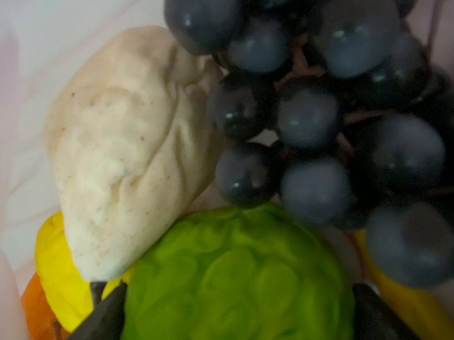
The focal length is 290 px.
To push the bumpy green fruit at pixel (229,255) toward the lemon at pixel (57,274), which side of the bumpy green fruit at pixel (229,255) does my hand go on, right or left, from the camera's view?
=> right
With one ping from a sonar on the camera, would it pick up the echo off the bumpy green fruit at pixel (229,255) before the one off the lemon at pixel (57,274)?
=> yes
Which edge of the image, left or right, should be trimmed inward to remove the bumpy green fruit at pixel (229,255) while keeping the lemon at pixel (57,274)?
=> right
